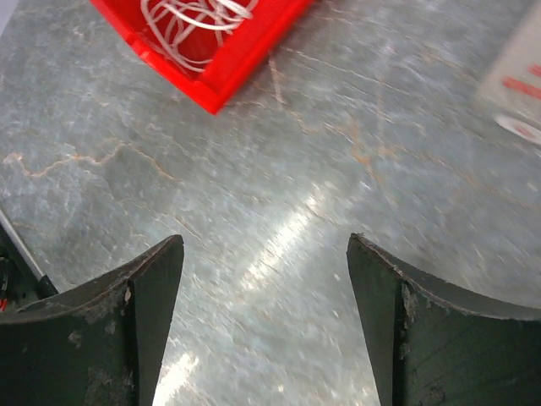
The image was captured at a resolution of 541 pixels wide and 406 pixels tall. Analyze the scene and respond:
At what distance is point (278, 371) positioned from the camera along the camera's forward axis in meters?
0.251

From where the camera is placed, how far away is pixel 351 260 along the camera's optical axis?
146mm

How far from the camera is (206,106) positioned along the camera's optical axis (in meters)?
0.251

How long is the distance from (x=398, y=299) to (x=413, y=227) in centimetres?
14.4

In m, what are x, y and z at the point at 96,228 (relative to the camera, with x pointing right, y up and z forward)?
(-0.175, -0.026, 0.335)

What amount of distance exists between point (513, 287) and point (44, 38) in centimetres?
52.5

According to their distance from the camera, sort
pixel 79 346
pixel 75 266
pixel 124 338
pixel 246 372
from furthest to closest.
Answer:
pixel 75 266
pixel 246 372
pixel 124 338
pixel 79 346

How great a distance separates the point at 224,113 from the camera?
0.287 metres

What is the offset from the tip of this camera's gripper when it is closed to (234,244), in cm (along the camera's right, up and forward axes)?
(-2.6, -1.5, 12.4)

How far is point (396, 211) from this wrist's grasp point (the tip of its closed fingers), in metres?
0.121

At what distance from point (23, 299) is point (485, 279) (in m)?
0.433

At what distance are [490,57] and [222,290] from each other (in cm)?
25.6

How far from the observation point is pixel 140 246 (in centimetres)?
31.1

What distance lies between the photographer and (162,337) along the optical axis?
0.394ft

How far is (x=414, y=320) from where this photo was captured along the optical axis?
8.3cm

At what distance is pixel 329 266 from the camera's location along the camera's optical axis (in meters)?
0.243

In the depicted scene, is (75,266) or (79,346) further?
(75,266)

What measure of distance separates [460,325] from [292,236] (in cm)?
19.3

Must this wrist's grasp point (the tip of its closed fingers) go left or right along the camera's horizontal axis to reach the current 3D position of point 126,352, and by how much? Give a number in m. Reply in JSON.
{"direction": "left", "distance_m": 0.037}

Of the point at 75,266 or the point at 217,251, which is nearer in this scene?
the point at 217,251

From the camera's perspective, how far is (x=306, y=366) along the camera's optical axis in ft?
0.798

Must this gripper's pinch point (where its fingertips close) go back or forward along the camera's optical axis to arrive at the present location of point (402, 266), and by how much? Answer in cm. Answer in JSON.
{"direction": "back", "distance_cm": 4.3}

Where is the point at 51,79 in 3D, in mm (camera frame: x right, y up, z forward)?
(-255, 144, 382)

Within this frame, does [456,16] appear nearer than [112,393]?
No

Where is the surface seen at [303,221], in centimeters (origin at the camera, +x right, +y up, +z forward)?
(2.6, -1.3, 25.3)

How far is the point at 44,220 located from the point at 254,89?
280 mm

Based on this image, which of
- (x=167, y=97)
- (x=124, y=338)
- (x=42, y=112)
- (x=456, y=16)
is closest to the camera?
(x=124, y=338)
